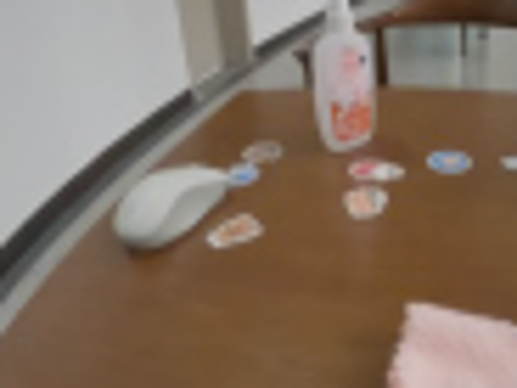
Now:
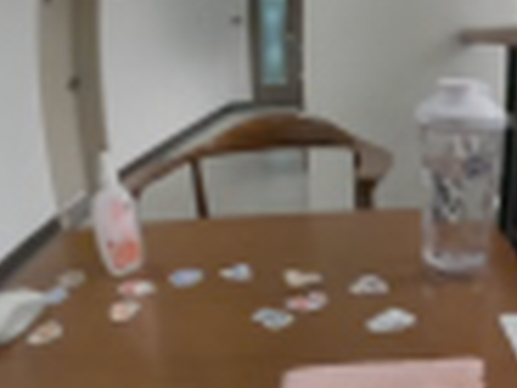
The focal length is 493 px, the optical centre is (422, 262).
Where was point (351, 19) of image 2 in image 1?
out of view
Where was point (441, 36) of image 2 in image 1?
out of view
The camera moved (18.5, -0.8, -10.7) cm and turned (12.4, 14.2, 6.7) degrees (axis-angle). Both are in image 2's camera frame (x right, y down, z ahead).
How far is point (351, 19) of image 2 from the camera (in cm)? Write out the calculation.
In image 1: out of view, so can't triangulate
Depth ~ 145.2 cm
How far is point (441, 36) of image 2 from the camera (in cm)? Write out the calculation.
In image 1: out of view, so can't triangulate
Depth ~ 142.7 cm
